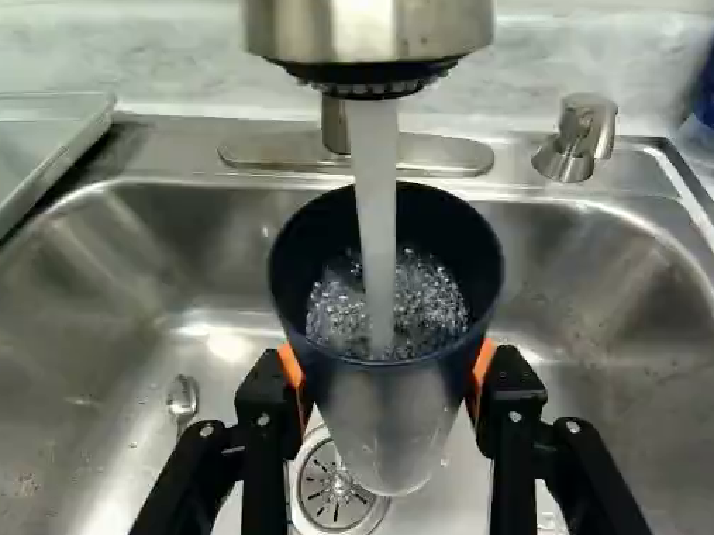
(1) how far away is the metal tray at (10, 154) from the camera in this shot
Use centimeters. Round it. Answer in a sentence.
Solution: The camera is 36 centimeters from the metal tray at (10, 154).
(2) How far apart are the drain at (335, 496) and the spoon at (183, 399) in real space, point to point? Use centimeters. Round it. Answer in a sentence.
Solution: The distance is about 20 centimeters.
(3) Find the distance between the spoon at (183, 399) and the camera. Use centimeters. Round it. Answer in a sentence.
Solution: It's about 40 centimeters away.
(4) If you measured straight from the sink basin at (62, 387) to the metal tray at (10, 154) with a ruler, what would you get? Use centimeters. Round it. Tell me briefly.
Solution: Around 24 centimeters, point to point.
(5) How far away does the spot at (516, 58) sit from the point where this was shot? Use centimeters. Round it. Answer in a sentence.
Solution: It's 30 centimeters away.
